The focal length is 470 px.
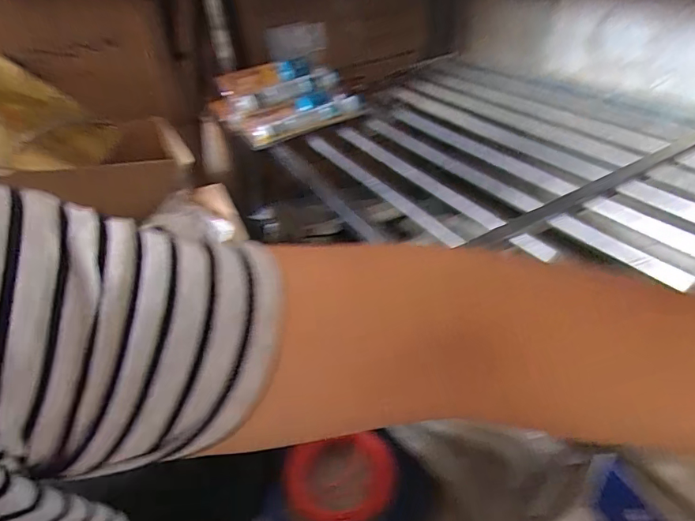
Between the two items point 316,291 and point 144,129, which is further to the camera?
point 144,129

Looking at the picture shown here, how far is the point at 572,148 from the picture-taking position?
886 millimetres

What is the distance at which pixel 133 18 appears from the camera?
2.743ft

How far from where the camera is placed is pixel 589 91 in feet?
3.438

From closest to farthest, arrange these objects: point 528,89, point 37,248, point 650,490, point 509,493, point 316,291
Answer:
point 37,248 < point 316,291 < point 650,490 < point 509,493 < point 528,89

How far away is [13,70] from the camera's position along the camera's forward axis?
0.790 m

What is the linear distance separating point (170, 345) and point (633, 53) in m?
1.164

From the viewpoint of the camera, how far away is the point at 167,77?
3.095ft

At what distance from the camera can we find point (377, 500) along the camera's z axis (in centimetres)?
71.0

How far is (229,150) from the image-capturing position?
1.004 meters

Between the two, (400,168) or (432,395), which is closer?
(432,395)

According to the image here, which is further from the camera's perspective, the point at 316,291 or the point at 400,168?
the point at 400,168

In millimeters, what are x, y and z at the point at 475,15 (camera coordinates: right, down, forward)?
(352, -677, 1292)

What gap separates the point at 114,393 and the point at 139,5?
2.865 ft

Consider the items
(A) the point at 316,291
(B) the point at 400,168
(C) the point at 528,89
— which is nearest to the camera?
(A) the point at 316,291

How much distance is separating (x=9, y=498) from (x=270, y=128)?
2.688 feet

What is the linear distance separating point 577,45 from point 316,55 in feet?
2.131

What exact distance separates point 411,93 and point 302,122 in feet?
0.987

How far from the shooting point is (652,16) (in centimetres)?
95.6

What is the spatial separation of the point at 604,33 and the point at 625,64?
0.083 meters

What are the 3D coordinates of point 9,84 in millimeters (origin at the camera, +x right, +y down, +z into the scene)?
(-580, -302, 802)

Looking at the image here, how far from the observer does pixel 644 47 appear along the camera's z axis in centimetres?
97.6

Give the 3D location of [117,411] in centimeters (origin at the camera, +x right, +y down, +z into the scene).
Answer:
(-7.9, 5.2, 16.1)
